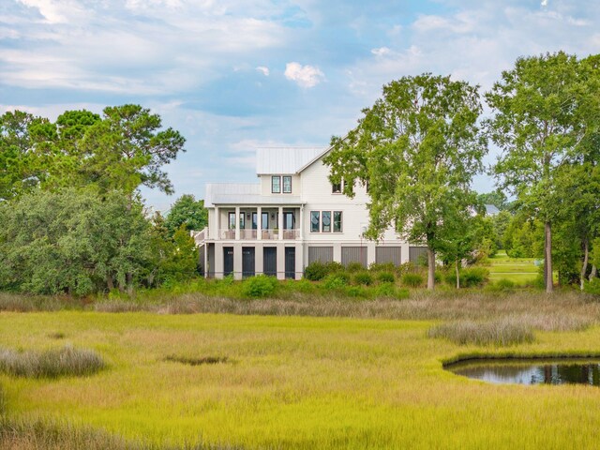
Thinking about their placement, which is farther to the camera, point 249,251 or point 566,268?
point 249,251

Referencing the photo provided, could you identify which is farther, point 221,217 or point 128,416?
point 221,217

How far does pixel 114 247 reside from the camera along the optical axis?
39.7m

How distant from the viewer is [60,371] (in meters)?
17.7

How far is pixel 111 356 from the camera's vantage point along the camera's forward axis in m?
20.1

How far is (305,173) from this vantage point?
5731 cm

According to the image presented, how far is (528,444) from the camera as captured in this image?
1191 cm

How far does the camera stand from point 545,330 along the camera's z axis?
26.8 meters

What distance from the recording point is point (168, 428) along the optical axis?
12609 millimetres

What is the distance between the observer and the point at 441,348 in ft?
72.8

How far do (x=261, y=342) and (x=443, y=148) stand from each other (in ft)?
73.6

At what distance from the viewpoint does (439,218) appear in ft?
134

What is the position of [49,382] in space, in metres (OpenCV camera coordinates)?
(-6.01, 3.76, 16.94)

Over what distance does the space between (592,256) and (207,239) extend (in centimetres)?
2951

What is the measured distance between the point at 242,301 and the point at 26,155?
3803cm

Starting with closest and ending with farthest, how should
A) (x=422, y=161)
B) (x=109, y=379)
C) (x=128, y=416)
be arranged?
(x=128, y=416) → (x=109, y=379) → (x=422, y=161)

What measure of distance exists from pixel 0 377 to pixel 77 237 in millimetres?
22837

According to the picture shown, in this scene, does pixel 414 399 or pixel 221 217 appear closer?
pixel 414 399

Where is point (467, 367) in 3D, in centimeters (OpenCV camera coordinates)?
(488, 414, 2062)

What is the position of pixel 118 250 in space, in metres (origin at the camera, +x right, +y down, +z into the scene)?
(-10.11, 1.44, 39.41)

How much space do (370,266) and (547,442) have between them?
137 ft

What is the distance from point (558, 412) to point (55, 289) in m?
31.0

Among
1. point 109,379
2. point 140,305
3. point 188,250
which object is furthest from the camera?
point 188,250
